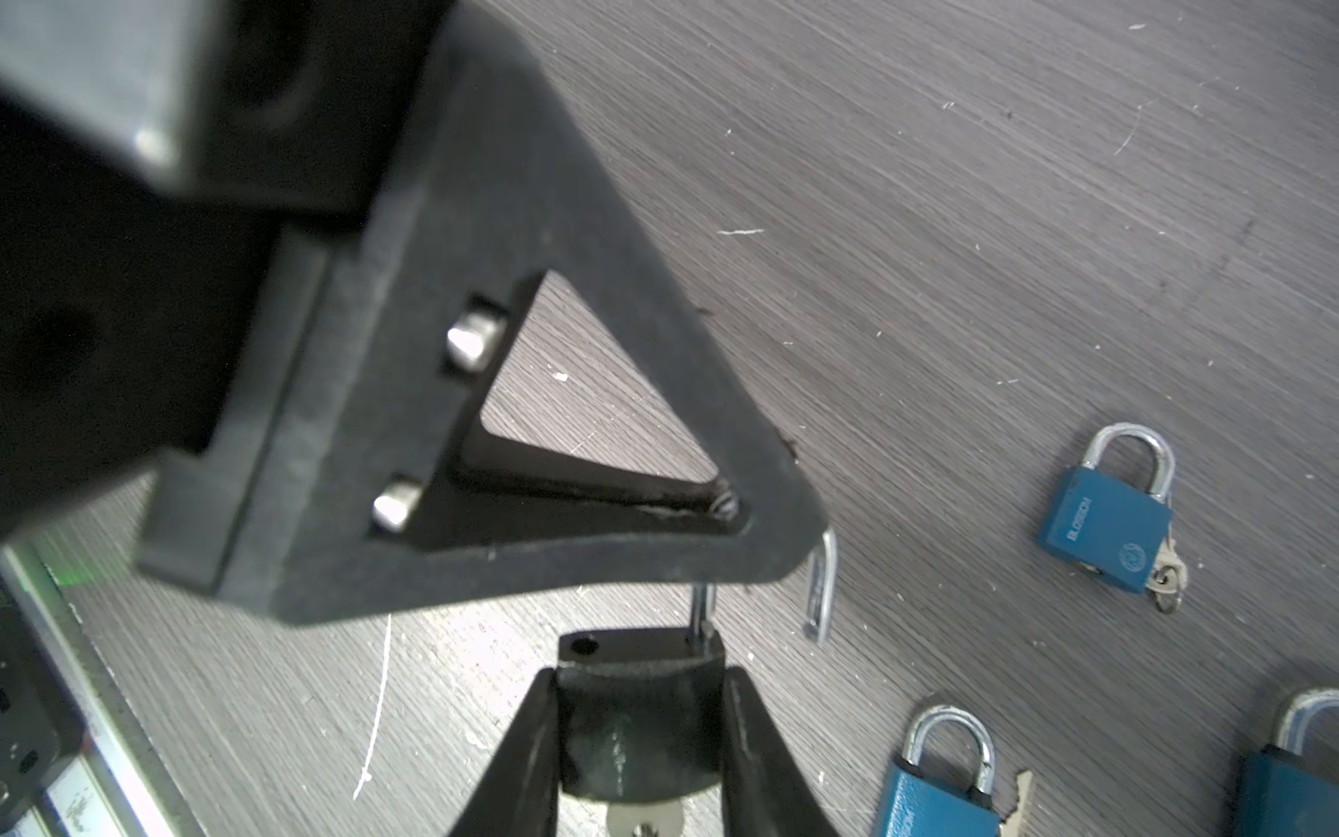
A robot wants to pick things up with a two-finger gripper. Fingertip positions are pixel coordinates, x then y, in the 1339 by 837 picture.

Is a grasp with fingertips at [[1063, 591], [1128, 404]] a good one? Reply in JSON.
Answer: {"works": true}

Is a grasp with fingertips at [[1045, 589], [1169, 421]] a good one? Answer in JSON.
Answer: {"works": true}

